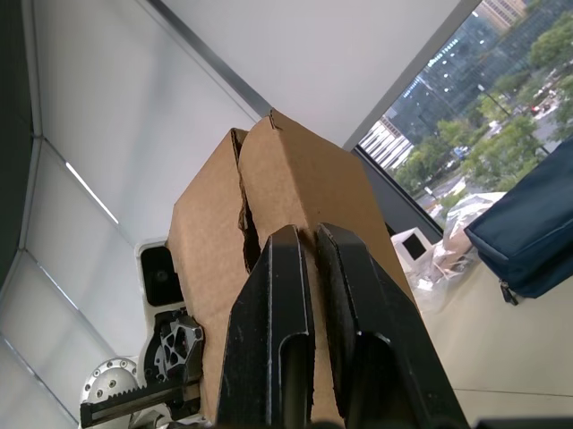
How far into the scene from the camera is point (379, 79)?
2.441ft

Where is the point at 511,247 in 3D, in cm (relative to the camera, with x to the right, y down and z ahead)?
(25.7, 4.1, 38.5)

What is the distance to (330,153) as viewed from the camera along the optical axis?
13.5 cm

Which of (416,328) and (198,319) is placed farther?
(198,319)

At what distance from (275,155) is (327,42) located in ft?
2.440

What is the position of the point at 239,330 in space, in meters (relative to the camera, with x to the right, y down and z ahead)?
(-0.008, 0.022, 0.063)

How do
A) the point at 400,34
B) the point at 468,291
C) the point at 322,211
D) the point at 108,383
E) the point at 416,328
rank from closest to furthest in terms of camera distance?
the point at 416,328
the point at 322,211
the point at 108,383
the point at 468,291
the point at 400,34

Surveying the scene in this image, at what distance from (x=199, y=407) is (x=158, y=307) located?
68 millimetres

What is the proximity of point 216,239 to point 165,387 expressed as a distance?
0.282 ft

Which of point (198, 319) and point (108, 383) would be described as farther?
point (108, 383)

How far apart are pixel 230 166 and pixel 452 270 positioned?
0.491 meters

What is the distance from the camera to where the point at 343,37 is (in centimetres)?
74.1

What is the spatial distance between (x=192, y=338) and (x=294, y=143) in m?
0.093

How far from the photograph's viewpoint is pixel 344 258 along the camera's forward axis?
0.075 metres

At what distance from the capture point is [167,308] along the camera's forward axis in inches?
8.44

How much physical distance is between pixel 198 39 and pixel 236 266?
947mm

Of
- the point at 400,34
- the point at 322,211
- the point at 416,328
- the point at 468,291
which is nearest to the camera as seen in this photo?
the point at 416,328

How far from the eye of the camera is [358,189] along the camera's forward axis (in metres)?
0.141

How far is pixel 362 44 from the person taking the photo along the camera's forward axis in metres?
0.726

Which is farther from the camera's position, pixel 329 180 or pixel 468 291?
pixel 468 291

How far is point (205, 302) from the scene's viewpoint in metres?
0.151

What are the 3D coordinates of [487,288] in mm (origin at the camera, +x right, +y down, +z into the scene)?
(269, 102, 451)

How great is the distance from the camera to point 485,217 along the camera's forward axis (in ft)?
1.595
